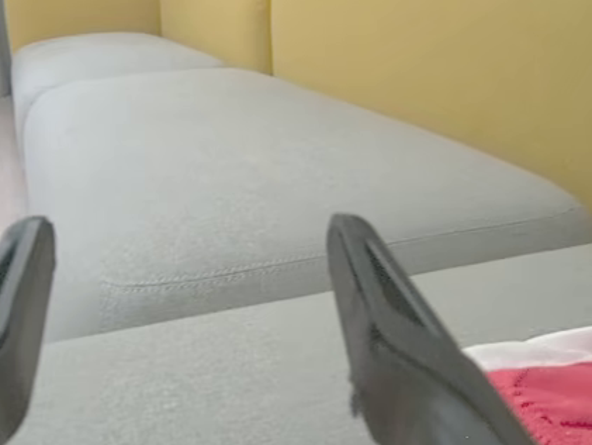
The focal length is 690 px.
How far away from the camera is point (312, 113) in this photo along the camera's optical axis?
3.499 feet

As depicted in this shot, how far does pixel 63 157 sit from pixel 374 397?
924mm

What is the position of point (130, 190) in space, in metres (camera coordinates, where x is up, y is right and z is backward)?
(0.036, -0.187, -0.757)

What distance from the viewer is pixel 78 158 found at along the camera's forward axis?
91.5 cm

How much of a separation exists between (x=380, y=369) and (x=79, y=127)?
3.388 ft

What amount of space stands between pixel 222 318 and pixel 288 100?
2.528ft

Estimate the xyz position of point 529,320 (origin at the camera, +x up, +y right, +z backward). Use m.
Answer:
(-0.056, 0.134, -0.427)

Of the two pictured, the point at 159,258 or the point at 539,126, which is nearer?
the point at 159,258

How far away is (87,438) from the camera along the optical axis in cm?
32.1

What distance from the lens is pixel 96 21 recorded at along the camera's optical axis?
2.69 metres

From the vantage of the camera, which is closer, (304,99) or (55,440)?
(55,440)

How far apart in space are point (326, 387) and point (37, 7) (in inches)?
105.34

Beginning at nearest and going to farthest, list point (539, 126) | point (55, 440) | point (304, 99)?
point (55, 440), point (539, 126), point (304, 99)

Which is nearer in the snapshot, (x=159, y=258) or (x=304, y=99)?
(x=159, y=258)

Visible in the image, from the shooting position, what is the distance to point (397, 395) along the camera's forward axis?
0.287ft

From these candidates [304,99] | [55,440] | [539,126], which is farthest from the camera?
[304,99]

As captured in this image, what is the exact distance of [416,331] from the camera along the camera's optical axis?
88 millimetres

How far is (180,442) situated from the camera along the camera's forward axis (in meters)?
0.32

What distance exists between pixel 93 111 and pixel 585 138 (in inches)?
28.84

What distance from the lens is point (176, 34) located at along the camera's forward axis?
246.5cm

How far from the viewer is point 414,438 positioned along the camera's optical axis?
0.08m

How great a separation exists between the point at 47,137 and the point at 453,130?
0.65m

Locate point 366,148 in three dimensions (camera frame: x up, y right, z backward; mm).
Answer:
(92, 84, -865)
